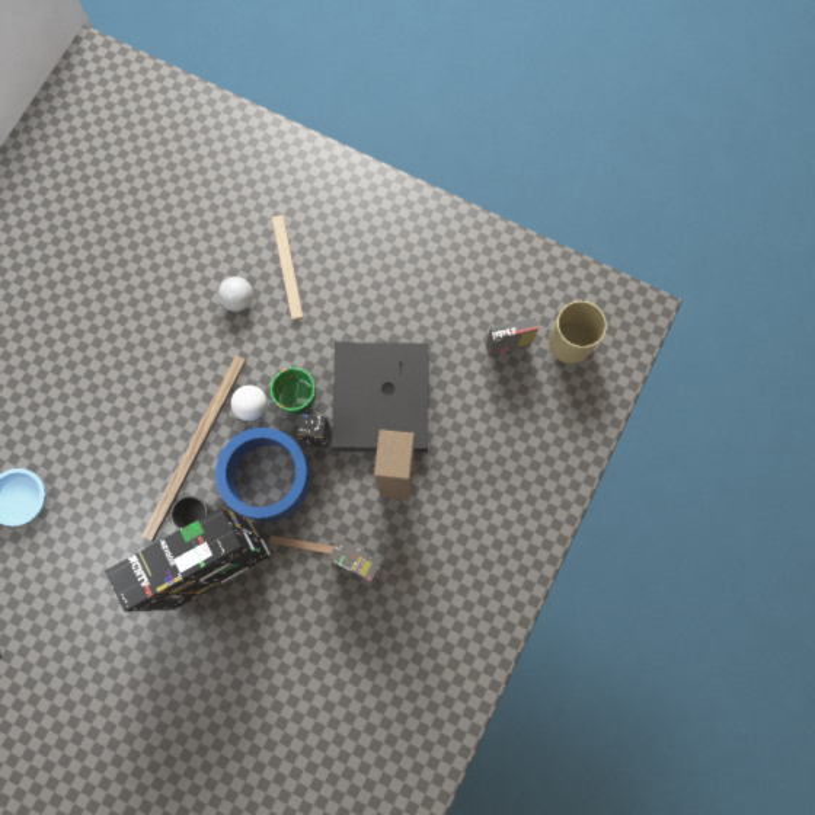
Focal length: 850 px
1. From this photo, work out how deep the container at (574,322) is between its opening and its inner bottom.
7cm.
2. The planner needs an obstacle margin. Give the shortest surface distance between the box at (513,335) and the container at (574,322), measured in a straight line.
2cm.
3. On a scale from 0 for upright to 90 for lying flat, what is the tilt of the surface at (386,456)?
90 degrees.
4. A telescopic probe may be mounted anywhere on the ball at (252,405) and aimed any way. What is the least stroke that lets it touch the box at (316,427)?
5cm.
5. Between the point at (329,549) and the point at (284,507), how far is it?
8cm.
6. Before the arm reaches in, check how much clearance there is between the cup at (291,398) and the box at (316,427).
1cm.
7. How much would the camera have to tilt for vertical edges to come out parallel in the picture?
77 degrees.
